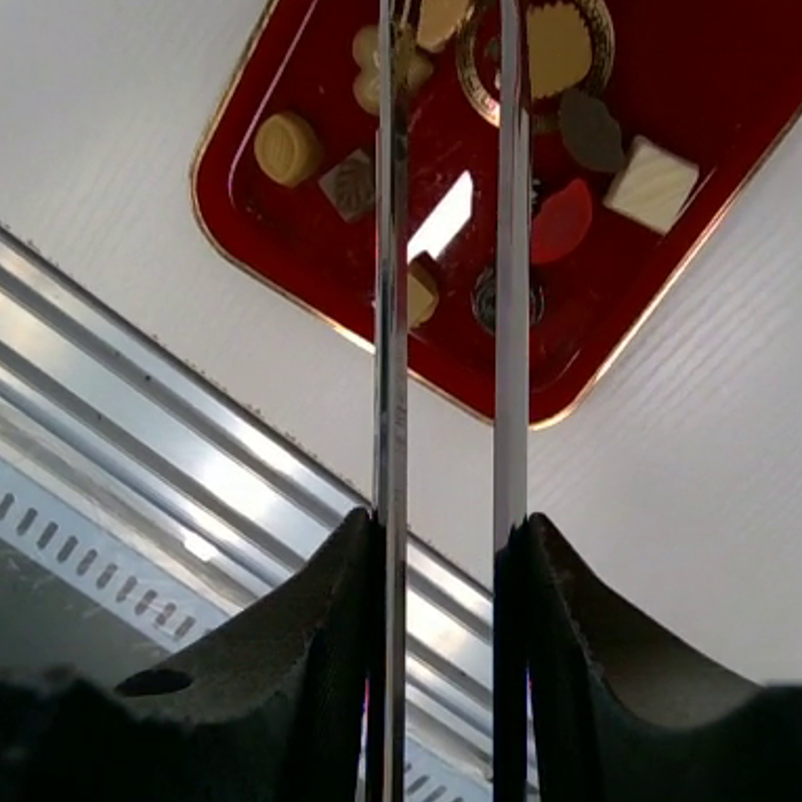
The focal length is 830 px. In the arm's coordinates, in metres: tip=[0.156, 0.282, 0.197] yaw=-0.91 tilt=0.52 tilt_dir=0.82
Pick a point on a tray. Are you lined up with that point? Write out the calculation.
Tray: at (777, 30)
Spot straight below the gripper: (502, 305)
Gap right in the image ≈ 0.091 m
Gap up in the image ≈ 0.098 m
Image right, in the arm's axes = (cos(yaw), sin(yaw)) = (cos(-0.91), sin(-0.91)) = (0.614, -0.790)
Image up, in the arm's axes = (-sin(yaw), cos(yaw)) = (0.790, 0.614)
Move = gap right · image right + gap up · image up = 0.091 · (0.614, -0.790) + 0.098 · (0.790, 0.614) = (0.133, -0.012) m
Goal = tip + move = (0.156, 0.282) + (0.133, -0.012) = (0.289, 0.270) m
Length of the move = √(0.133² + (-0.012)²) = 0.134 m
Lined up (within 0.02 m)? 0.134 ≥ 0.02, so no
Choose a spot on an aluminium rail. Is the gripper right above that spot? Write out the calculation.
Aluminium rail: at (108, 364)
Spot straight below the gripper: (502, 305)
Gap right in the image ≈ -0.165 m
Gap up in the image ≈ -0.030 m
Image right, in the arm's axes = (cos(yaw), sin(yaw)) = (cos(-0.91), sin(-0.91)) = (0.614, -0.790)
Image up, in the arm's axes = (-sin(yaw), cos(yaw)) = (0.790, 0.614)
Move = gap right · image right + gap up · image up = -0.165 · (0.614, -0.790) + (-0.030) · (0.790, 0.614) = (-0.125, 0.112) m
Goal = tip + move = (0.156, 0.282) + (-0.125, 0.112) = (0.031, 0.394) m
Length of the move = √((-0.125)² + 0.112²) = 0.168 m
Lined up (within 0.02 m)? 0.168 ≥ 0.02, so no
